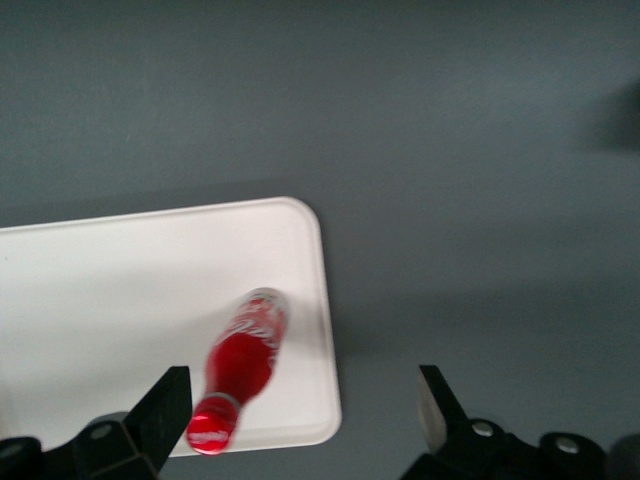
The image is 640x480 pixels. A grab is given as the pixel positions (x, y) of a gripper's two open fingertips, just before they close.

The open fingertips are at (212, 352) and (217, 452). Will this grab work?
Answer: Yes

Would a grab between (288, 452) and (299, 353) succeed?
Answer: No

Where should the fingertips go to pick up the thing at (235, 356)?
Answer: [[197, 353], [260, 440]]

